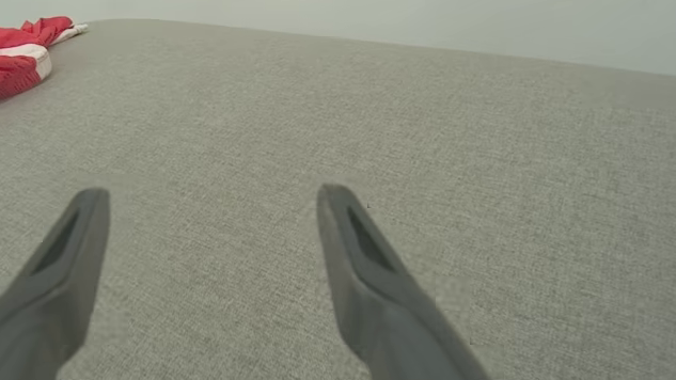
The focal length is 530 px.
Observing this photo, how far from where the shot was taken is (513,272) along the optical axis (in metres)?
0.217

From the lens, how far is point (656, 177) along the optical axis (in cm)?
26.4

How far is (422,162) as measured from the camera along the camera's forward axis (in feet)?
0.917

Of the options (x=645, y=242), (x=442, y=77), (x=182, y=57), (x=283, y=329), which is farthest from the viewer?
(x=182, y=57)

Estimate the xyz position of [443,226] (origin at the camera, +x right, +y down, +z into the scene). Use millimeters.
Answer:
(45, 16, 240)

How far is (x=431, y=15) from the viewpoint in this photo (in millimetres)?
596

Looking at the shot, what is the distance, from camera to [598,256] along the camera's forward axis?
0.222 m

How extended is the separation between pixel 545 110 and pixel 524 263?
132 millimetres

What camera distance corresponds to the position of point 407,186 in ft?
0.863

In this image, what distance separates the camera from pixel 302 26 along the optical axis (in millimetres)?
667

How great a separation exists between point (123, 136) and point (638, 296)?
275 mm

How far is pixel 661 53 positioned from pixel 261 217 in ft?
1.475

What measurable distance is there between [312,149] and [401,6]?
0.372 metres

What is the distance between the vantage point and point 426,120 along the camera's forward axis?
1.037 ft

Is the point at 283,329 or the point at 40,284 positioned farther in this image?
the point at 283,329

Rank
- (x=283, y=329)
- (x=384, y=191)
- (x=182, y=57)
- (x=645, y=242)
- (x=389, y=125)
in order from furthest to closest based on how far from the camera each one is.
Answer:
1. (x=182, y=57)
2. (x=389, y=125)
3. (x=384, y=191)
4. (x=645, y=242)
5. (x=283, y=329)

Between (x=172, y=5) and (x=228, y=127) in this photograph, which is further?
(x=172, y=5)

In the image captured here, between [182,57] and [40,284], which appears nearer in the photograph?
[40,284]

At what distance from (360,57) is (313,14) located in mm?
272

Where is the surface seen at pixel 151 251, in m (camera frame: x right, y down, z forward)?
(-0.087, 0.029, 0.235)

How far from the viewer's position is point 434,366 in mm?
73

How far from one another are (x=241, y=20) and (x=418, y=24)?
24.0 centimetres

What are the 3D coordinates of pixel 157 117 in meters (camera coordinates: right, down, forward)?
(-0.119, -0.049, 0.333)
